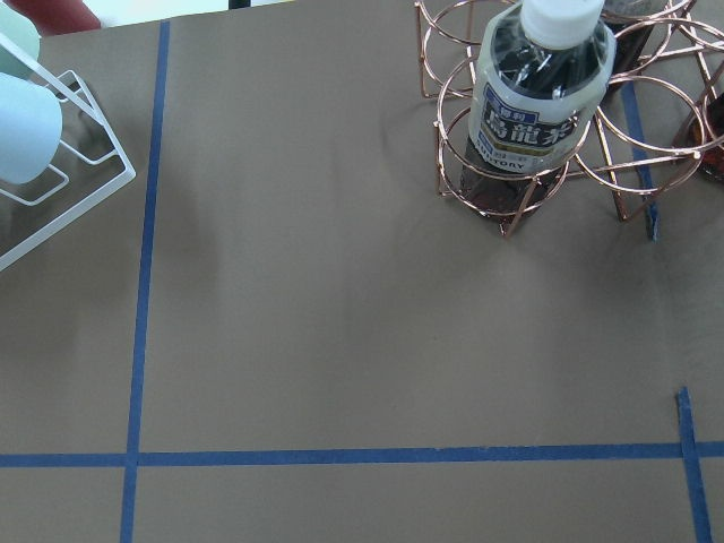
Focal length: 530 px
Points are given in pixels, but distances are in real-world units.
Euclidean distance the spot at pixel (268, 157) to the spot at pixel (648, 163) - 30.3 cm
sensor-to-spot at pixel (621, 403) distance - 36.3 cm
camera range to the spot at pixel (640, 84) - 41.6 cm
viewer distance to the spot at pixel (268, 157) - 45.1 cm
